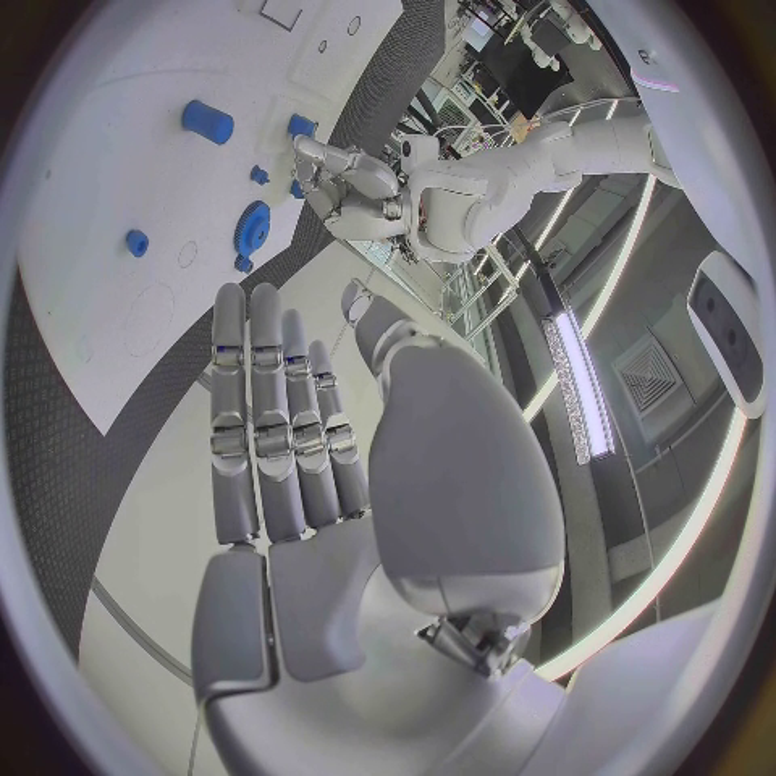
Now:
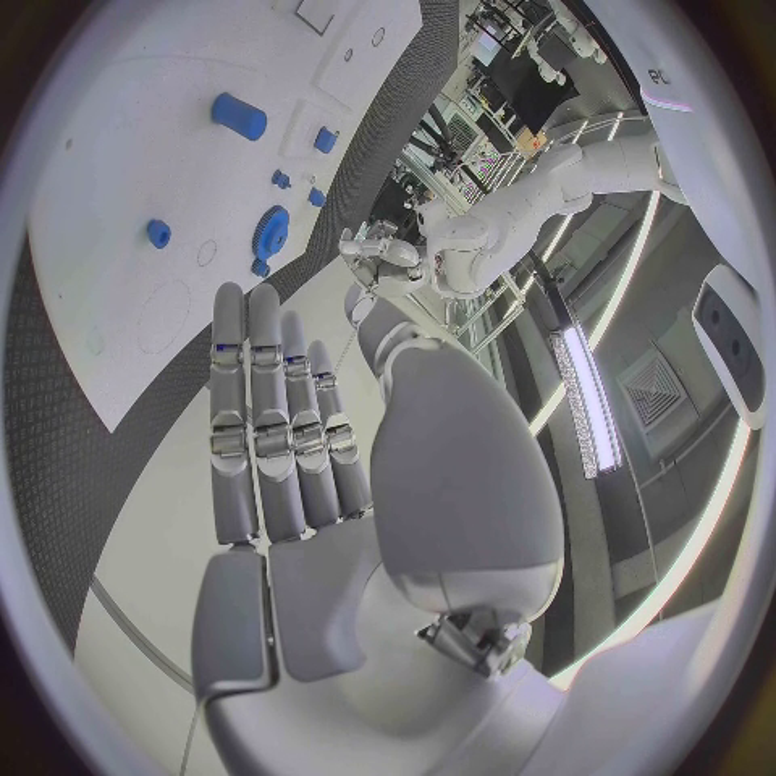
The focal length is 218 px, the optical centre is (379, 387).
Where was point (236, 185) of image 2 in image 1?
[213, 185]
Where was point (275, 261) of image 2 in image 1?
[259, 256]
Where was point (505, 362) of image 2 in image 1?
[500, 348]
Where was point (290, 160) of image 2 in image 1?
[267, 156]
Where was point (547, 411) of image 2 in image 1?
[542, 396]
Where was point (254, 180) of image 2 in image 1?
[231, 179]
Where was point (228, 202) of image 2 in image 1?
[206, 204]
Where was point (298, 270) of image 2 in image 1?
[284, 263]
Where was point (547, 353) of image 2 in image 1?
[541, 338]
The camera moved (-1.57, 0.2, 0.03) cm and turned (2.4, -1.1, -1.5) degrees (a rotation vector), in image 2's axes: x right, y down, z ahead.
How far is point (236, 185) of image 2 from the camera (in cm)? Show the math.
Match in image 1: (213, 185)
Lens distortion: too large to triangulate
Depth by eye ≈ 14.2 cm
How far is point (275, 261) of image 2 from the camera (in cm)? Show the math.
Match in image 1: (259, 256)
Lens distortion: too large to triangulate
Depth by eye ≈ 31.7 cm
